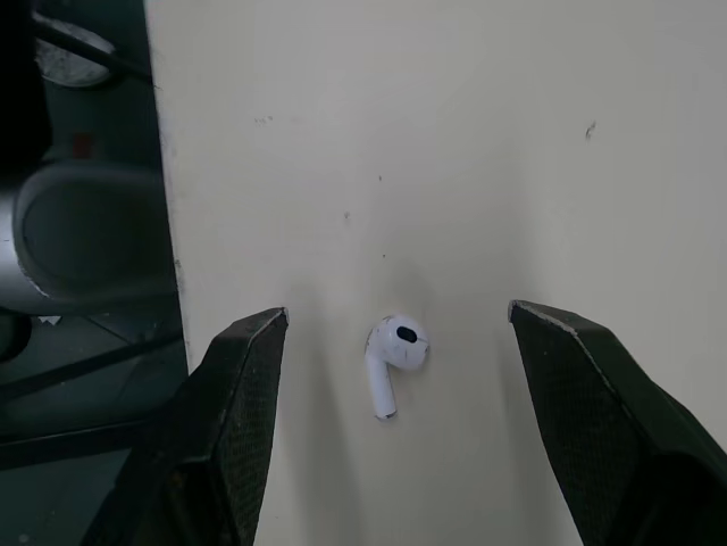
Relative to the camera, is the surface at (294, 127) farther off than the surface at (98, 416)?
Options: No | Yes
No
Of the surface at (268, 319) and the surface at (320, 239), which has the smaller depth?
Options: the surface at (268, 319) | the surface at (320, 239)
the surface at (268, 319)
What distance separates the surface at (97, 241) from the camera?
Options: 38.8 cm | 10.8 cm | 25.4 cm | 16.6 cm
25.4 cm
Please tell me the depth of the surface at (511, 258) as seen from the camera.
Options: 13.1 cm | 26.1 cm | 52.2 cm
13.1 cm
Calculate the distance from the surface at (268, 453) to the surface at (268, 319).
Options: 1.4 cm | 3.0 cm
3.0 cm
